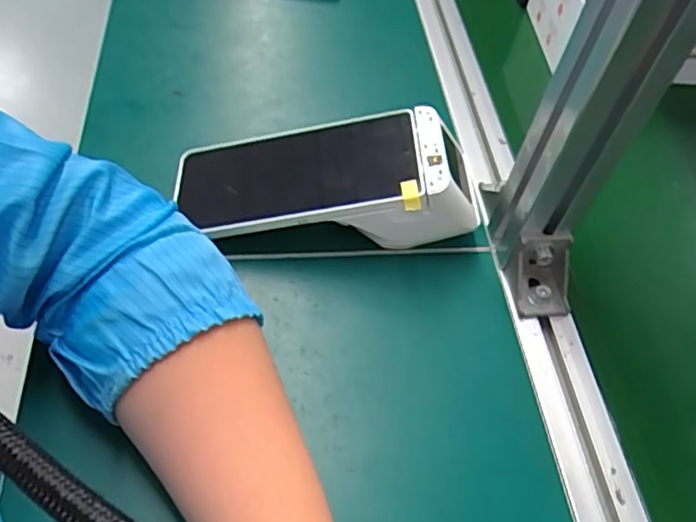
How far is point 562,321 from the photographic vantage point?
39.0 cm

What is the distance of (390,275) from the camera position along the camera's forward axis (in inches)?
16.17

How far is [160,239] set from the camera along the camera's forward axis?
311mm

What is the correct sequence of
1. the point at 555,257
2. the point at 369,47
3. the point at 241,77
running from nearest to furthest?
1. the point at 555,257
2. the point at 241,77
3. the point at 369,47

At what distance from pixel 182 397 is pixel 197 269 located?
68mm

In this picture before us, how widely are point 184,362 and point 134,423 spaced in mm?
37

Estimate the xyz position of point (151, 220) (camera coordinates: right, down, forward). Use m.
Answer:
(-0.106, -0.022, 0.319)

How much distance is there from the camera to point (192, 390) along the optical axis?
0.913ft

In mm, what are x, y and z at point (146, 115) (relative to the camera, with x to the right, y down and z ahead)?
(-164, -119, 482)

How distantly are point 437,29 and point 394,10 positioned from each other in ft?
0.156

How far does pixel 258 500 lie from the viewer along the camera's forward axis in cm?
25.6

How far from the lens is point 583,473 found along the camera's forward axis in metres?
0.342

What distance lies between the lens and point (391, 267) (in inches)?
16.28

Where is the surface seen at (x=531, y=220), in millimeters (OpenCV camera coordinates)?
(115, -25, 368)

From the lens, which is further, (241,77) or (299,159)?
(241,77)

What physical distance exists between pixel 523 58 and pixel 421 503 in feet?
1.725

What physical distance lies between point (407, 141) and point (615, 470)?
0.236 metres

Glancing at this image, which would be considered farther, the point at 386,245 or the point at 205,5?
the point at 205,5

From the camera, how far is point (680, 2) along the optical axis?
25.4 cm

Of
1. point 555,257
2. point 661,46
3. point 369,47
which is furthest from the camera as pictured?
point 369,47

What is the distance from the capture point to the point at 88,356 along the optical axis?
11.55 inches

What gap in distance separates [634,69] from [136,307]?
26.6cm

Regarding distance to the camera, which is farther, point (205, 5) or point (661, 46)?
point (205, 5)
